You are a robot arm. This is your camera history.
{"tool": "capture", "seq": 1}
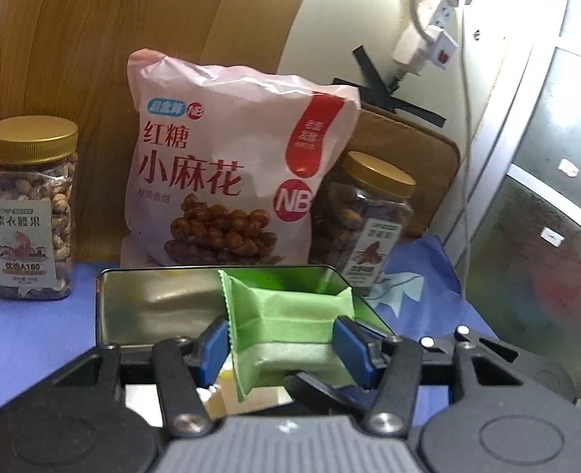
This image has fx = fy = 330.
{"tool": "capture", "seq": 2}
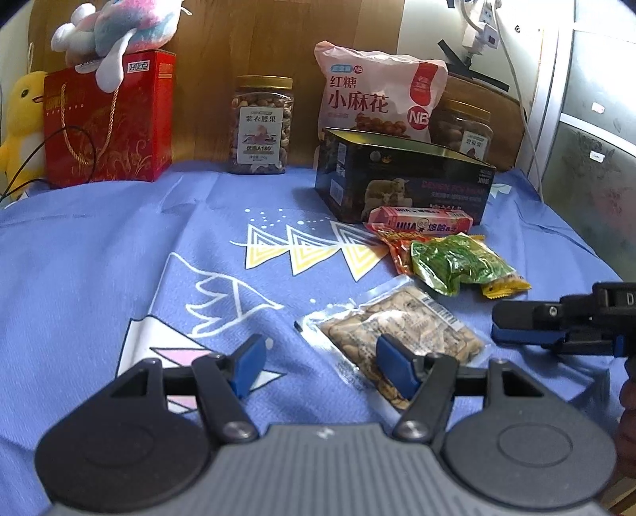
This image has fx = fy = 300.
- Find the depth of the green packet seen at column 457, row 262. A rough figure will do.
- approximately 220 millimetres
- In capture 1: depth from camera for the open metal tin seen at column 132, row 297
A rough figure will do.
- approximately 201 millimetres
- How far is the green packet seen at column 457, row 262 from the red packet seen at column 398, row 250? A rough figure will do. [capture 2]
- approximately 52 millimetres
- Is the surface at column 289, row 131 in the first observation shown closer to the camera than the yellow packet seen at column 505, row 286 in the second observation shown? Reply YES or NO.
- NO
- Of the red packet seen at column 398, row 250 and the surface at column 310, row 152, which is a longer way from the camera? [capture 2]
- the surface at column 310, row 152
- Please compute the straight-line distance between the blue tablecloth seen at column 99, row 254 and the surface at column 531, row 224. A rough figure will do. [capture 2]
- approximately 568 millimetres
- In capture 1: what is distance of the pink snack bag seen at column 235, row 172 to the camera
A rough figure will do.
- approximately 291 millimetres
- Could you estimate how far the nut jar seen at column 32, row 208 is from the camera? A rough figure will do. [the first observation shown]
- approximately 202 millimetres
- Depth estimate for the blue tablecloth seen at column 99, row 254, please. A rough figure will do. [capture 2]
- approximately 196 millimetres
